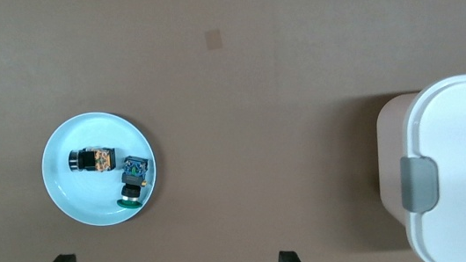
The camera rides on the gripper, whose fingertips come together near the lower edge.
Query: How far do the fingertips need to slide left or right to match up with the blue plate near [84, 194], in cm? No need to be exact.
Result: left by 18 centimetres
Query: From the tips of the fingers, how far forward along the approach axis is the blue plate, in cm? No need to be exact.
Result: 39 centimetres
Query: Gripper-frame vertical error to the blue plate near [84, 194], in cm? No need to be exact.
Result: down by 8 centimetres
